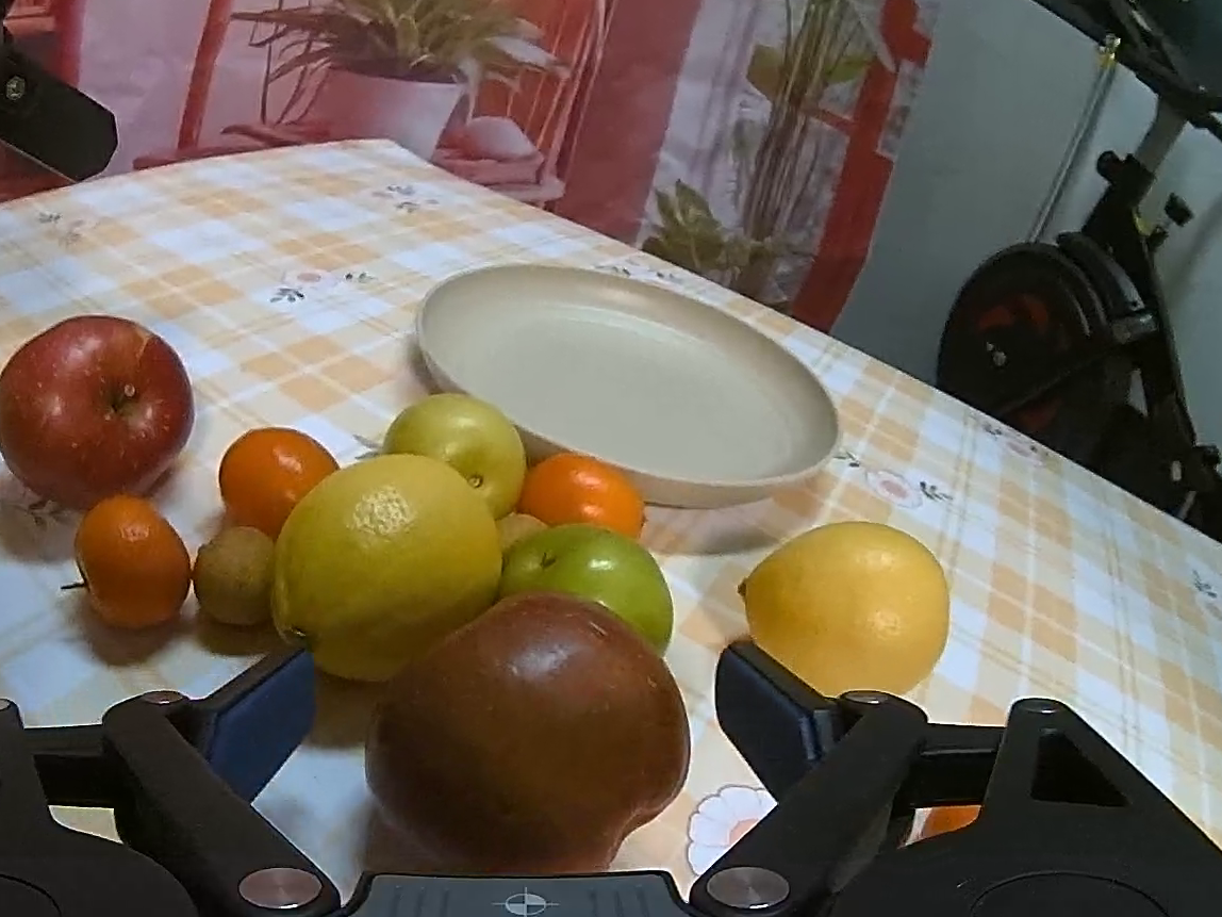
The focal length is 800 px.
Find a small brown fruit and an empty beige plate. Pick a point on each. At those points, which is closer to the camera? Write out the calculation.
Small brown fruit: at (234, 574), depth: about 20.1 cm
Empty beige plate: at (628, 386), depth: about 37.4 cm
Compare the depths: 20.1 < 37.4
Closer to the camera: small brown fruit
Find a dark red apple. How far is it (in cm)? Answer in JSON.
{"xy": [532, 732], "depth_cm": 11.8}
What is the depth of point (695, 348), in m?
0.42
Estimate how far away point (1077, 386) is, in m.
1.10
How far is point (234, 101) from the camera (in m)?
0.69
